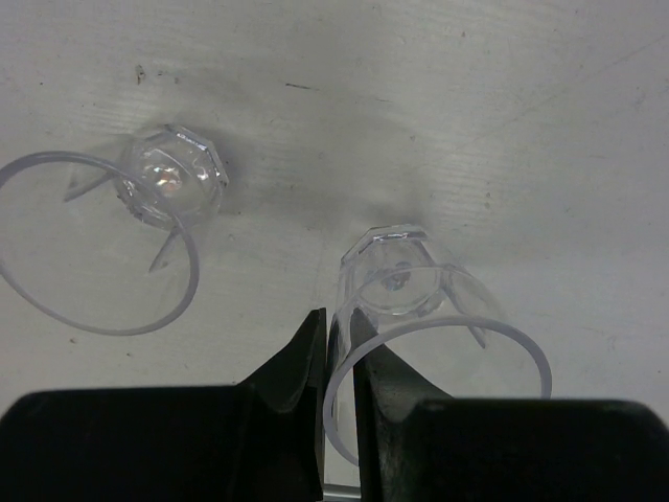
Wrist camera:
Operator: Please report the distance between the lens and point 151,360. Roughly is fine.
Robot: The depth is 10 inches.
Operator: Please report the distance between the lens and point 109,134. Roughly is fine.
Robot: The depth is 7 inches.
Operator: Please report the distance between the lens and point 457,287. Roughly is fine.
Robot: The depth is 8 inches.
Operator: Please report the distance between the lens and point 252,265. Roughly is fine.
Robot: The depth is 8 inches.
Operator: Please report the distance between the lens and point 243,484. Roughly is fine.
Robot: The depth is 2 inches.
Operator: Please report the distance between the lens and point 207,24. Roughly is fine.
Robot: The depth is 6 inches.
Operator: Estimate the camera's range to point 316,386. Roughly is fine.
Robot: The depth is 4 inches.
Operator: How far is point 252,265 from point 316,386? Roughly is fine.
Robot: Roughly 5 inches.
